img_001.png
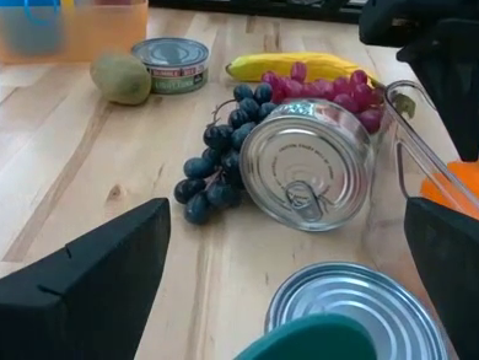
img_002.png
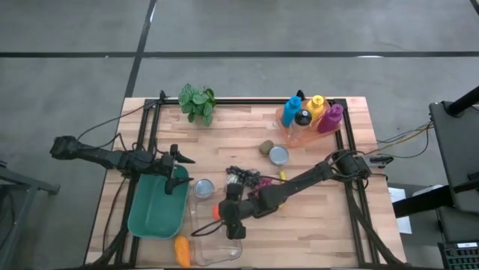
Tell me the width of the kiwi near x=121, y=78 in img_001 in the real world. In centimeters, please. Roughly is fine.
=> 6 cm.
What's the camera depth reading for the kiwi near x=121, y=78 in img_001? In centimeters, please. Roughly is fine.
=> 38 cm.
